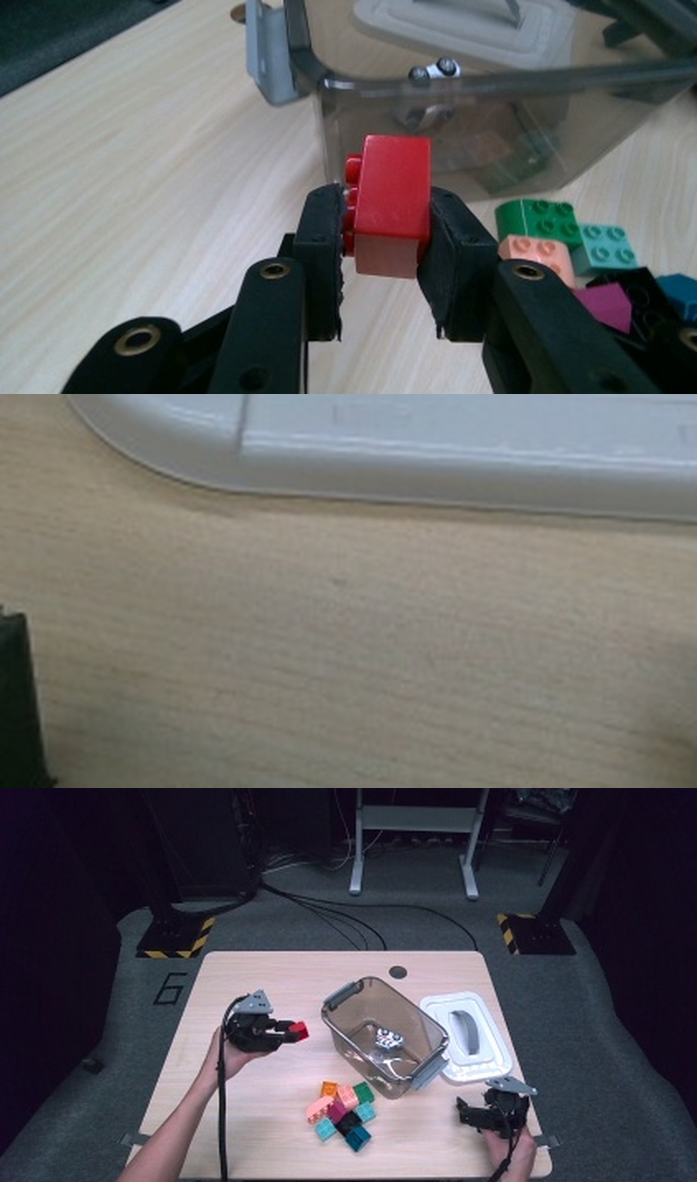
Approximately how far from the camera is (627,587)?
0.369 feet

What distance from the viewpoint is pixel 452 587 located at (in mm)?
111

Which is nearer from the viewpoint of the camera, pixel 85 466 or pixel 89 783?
pixel 89 783

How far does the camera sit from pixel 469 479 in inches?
4.41

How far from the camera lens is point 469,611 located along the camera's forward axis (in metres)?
0.11

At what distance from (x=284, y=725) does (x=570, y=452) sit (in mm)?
58

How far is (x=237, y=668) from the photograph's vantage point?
0.339 feet

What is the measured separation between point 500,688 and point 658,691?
22 millimetres

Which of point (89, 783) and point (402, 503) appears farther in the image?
point (402, 503)

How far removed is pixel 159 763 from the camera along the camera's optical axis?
9.6 cm

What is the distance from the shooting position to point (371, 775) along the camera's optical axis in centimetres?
9.7

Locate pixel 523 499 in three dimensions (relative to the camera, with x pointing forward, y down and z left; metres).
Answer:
(0.115, -0.014, -0.027)

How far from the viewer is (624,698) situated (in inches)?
4.10

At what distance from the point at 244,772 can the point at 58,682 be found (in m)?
0.03

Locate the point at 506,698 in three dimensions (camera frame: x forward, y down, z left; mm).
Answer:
(103, 15, -22)

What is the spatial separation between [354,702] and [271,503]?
3.6 cm

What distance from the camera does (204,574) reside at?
0.362 ft

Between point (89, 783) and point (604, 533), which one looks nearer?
point (89, 783)

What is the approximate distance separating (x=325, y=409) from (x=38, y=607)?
5.2 cm

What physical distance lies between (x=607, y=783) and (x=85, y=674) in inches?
2.86

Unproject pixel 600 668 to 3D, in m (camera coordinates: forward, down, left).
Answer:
(0.106, 0.011, -0.036)
